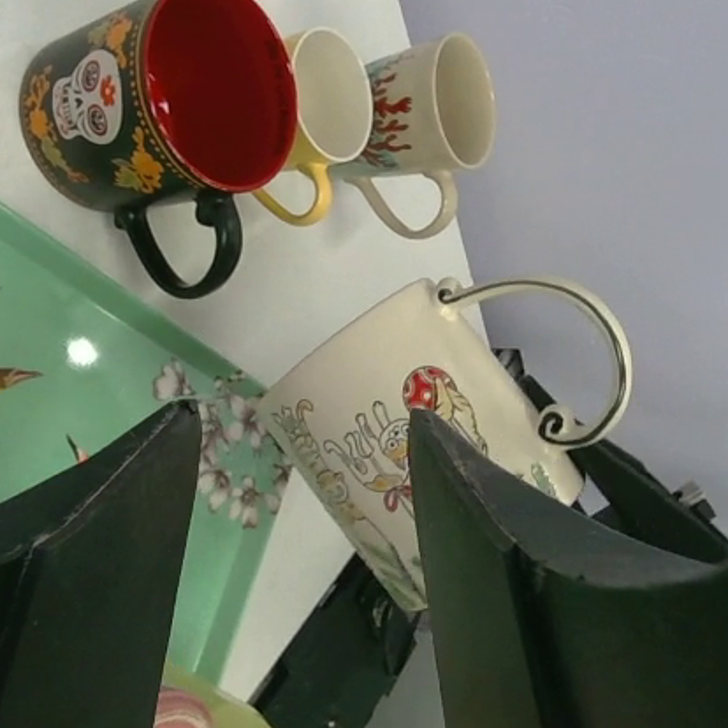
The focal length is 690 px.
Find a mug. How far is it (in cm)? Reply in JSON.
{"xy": [176, 92], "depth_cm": 41.0}
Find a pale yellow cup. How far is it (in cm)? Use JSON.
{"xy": [333, 87], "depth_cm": 44.5}
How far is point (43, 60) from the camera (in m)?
0.36
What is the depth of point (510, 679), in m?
0.07
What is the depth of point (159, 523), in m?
0.12
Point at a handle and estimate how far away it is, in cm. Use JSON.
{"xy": [560, 426], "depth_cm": 27.9}
